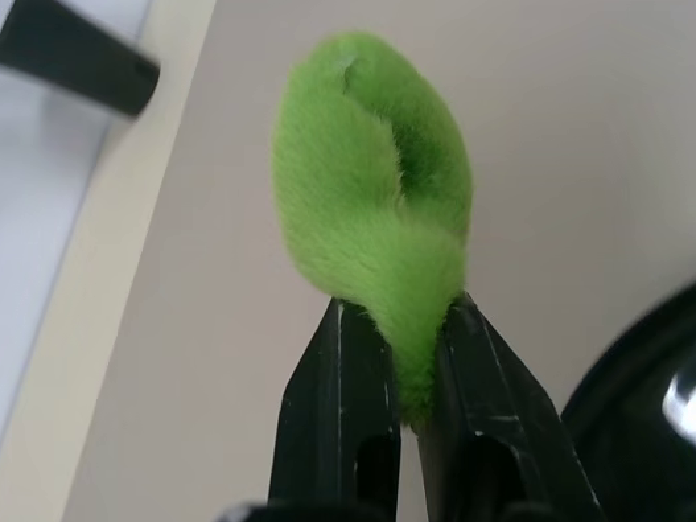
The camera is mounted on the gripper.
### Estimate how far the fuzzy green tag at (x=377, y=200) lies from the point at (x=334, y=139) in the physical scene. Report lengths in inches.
0.4

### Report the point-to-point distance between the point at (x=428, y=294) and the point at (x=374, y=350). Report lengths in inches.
0.4

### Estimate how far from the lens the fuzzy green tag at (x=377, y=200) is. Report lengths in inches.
3.1

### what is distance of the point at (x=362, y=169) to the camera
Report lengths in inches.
3.1

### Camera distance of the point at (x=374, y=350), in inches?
2.7

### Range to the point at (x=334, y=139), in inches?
3.1

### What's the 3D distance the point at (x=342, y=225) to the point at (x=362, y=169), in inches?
0.3

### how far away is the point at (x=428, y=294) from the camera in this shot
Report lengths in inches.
2.8

